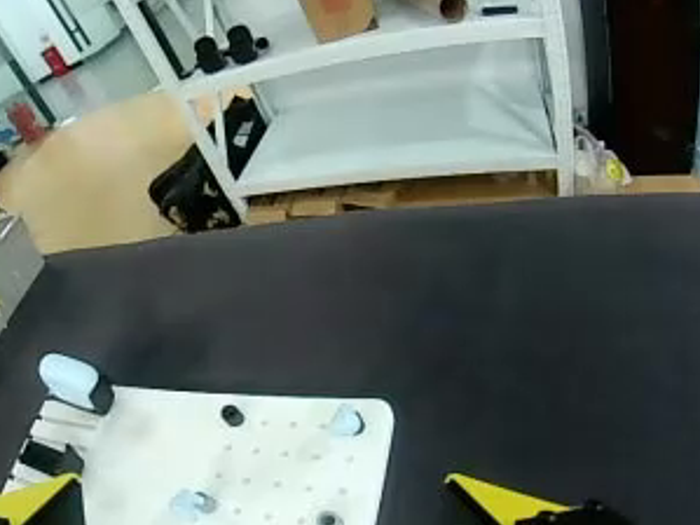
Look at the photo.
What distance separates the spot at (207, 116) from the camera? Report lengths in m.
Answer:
2.64 meters
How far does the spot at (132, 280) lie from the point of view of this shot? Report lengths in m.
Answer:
0.46 meters
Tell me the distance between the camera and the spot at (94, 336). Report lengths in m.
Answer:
0.41 meters
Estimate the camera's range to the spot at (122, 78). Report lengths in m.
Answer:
3.60 meters
